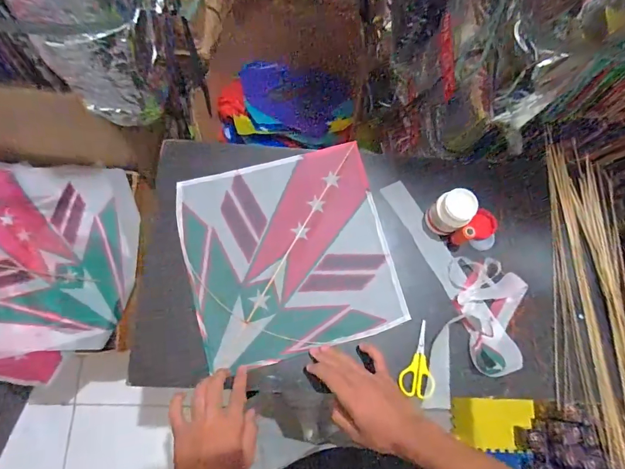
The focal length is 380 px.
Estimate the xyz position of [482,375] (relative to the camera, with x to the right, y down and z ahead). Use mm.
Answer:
(267, 221, 600)

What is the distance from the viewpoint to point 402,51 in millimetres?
1152

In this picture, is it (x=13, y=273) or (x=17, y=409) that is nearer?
(x=13, y=273)

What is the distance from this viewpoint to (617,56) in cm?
63.4

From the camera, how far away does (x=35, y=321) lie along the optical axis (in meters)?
0.83

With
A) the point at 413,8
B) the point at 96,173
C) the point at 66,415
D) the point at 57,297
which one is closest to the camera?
the point at 57,297

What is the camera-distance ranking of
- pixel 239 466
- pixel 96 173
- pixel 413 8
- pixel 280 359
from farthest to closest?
pixel 413 8 > pixel 96 173 > pixel 280 359 > pixel 239 466

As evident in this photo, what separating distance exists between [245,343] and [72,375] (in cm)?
97.8

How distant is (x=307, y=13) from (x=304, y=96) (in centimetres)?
28.6

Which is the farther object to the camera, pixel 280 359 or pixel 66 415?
pixel 66 415

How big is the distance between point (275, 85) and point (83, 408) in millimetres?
1246

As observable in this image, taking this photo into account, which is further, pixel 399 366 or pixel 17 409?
pixel 17 409

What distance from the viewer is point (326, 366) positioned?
0.54 meters

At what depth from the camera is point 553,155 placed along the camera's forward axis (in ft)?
2.28

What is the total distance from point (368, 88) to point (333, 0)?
0.34 meters

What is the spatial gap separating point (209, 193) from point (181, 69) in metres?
0.38

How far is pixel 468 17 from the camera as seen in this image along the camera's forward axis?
0.86 metres

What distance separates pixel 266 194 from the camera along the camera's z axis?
0.65 meters

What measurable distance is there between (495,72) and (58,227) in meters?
0.98

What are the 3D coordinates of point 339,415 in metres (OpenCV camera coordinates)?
(0.038, 0.253, 0.533)

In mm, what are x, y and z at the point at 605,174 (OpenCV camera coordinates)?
(539, -109, 702)

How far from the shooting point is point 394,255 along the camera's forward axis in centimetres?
63.6

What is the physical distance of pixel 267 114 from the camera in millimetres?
1335
